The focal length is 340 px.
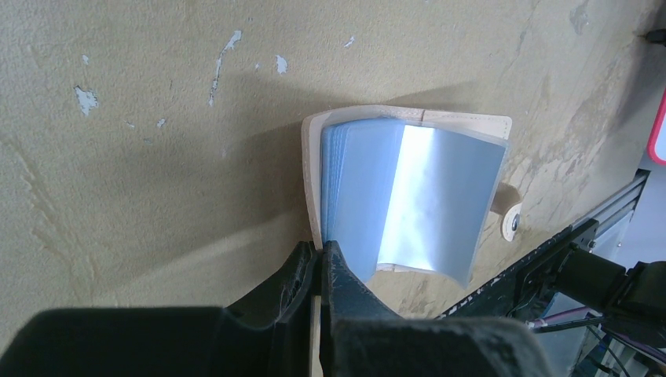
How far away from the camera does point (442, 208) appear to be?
7.40 inches

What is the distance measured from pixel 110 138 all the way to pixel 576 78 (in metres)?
0.365

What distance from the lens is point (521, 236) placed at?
1.185 feet

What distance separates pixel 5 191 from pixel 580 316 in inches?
22.40

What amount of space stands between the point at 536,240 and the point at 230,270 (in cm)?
36.9

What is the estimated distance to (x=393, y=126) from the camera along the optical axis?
16.7 cm

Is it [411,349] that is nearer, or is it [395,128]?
[411,349]

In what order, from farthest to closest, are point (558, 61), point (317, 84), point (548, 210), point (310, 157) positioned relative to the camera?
point (548, 210)
point (558, 61)
point (317, 84)
point (310, 157)

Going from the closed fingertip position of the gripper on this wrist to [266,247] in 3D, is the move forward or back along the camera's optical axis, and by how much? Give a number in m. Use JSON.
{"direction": "forward", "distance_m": 0.022}

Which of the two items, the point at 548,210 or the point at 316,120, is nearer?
the point at 316,120

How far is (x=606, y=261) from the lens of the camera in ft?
1.312

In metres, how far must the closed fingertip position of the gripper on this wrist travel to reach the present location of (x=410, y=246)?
0.069

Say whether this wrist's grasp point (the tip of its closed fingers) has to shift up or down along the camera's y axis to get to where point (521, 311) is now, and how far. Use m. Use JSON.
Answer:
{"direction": "down", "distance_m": 0.120}

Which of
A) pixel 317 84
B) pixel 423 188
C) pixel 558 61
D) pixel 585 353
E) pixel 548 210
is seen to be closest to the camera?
pixel 317 84

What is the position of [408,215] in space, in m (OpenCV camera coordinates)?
(0.040, 0.013, 0.191)

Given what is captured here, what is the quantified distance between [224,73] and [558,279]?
1.497 feet

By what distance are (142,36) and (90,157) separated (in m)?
0.044

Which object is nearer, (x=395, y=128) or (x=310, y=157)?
(x=310, y=157)

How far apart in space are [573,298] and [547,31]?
32.8 centimetres

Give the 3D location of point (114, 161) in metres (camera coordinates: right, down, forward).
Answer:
(-0.079, -0.011, 0.118)

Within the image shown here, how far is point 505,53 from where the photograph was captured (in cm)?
23.0

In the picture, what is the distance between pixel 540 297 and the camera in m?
0.415

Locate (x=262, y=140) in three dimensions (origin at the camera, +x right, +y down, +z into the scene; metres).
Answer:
(-0.033, -0.022, 0.149)

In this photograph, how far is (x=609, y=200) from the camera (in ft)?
1.674

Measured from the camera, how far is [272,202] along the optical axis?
0.163 meters

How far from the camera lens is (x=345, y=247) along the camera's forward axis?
160 millimetres

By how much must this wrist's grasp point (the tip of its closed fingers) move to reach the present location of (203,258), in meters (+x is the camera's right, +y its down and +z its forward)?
(-0.053, 0.005, 0.004)
